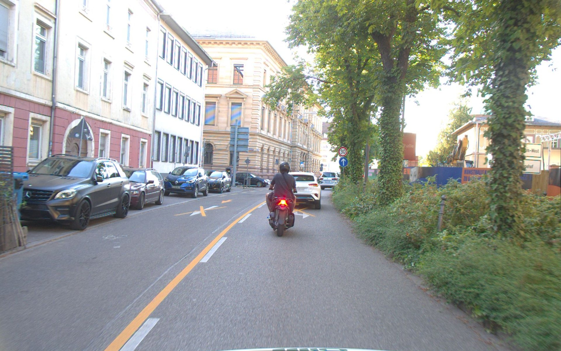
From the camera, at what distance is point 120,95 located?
26.0 metres

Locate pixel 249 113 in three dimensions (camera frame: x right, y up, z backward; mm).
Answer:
(-4318, 6914, -57488)

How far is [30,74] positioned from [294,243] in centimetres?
1308

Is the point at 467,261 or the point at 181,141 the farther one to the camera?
the point at 181,141

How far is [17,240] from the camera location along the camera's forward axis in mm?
8655

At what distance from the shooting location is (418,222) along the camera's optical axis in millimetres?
8021

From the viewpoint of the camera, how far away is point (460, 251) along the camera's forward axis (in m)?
5.55

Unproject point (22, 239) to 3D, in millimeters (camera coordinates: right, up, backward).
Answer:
(-4932, -1204, -8850)

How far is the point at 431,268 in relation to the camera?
6141 millimetres

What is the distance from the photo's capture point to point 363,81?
2084cm

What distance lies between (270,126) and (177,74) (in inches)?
1096

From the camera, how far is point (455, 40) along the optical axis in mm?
6951

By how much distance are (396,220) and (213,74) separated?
172ft

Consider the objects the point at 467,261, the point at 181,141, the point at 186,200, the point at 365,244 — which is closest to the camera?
the point at 467,261

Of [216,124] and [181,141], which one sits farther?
[216,124]

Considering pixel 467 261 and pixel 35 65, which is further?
pixel 35 65

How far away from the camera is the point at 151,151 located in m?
31.9

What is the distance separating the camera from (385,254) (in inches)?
334

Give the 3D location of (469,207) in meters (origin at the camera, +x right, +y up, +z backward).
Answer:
(3.51, -0.63, -8.96)

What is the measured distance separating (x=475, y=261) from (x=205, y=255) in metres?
4.76

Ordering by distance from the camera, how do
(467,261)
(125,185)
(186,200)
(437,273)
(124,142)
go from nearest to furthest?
(467,261), (437,273), (125,185), (186,200), (124,142)

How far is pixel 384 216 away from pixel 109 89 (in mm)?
19014

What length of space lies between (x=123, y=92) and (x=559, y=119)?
2719 inches
